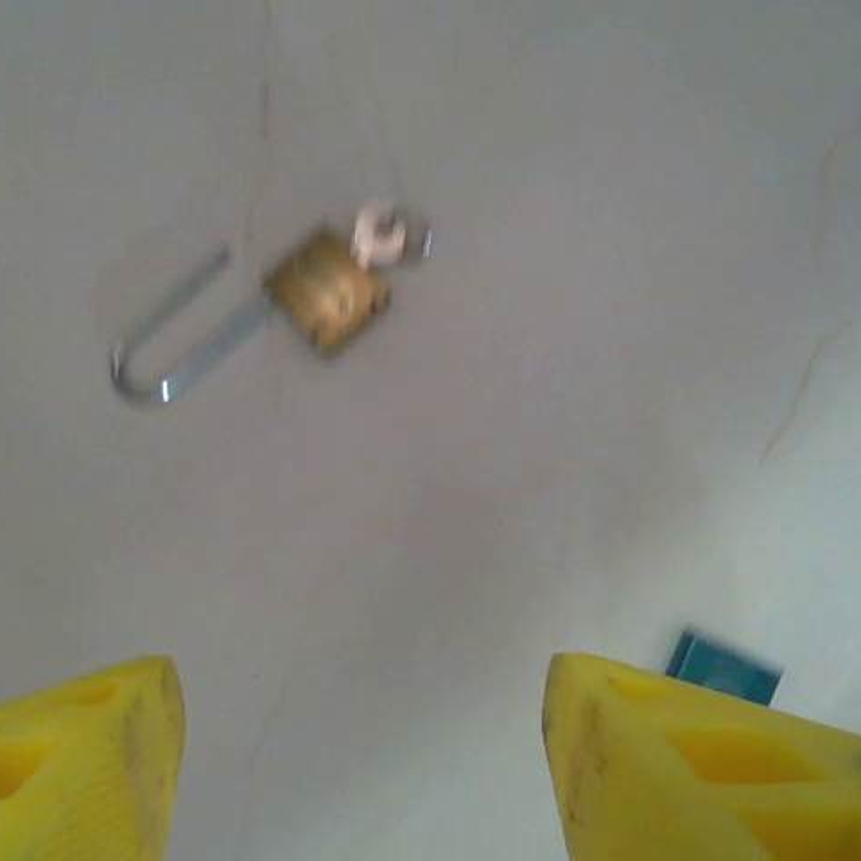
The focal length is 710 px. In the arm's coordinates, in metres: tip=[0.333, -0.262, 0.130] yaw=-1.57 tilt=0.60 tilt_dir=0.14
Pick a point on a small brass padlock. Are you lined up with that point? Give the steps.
Small brass padlock: at (325, 295)
Where the gripper would land if it went straight down: (399, 605)
Gap right in the image ≈ -0.018 m
Gap up in the image ≈ 0.087 m
Image right, in the arm's axes = (cos(yaw), sin(yaw)) = (cos(-1.57), sin(-1.57)) = (0.001, -1.000)
Image up, in the arm's axes = (-sin(yaw), cos(yaw)) = (1.000, 0.001)
Move = gap right · image right + gap up · image up = -0.018 · (0.001, -1.000) + 0.087 · (1.000, 0.001) = (0.087, 0.018) m
New position = tip + move = (0.333, -0.262) + (0.087, 0.018) = (0.420, -0.244) m
Length of the move = √(0.087² + 0.018²) = 0.089 m
Lined up (within 0.02 m)? 0.089 ≥ 0.02, so no
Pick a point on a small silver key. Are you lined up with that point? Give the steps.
Small silver key: at (386, 235)
Where the gripper would land if it went straight down: (399, 605)
Gap right in the image ≈ -0.001 m
Gap up in the image ≈ 0.108 m
Image right, in the arm's axes = (cos(yaw), sin(yaw)) = (cos(-1.57), sin(-1.57)) = (0.001, -1.000)
Image up, in the arm's axes = (-sin(yaw), cos(yaw)) = (1.000, 0.001)
Move = gap right · image right + gap up · image up = -0.001 · (0.001, -1.000) + 0.108 · (1.000, 0.001) = (0.108, 0.001) m
New position = tip + move = (0.333, -0.262) + (0.108, 0.001) = (0.441, -0.261) m
Length of the move = √(0.108² + 0.001²) = 0.108 m
Lined up (within 0.02 m)? 0.108 ≥ 0.02, so no
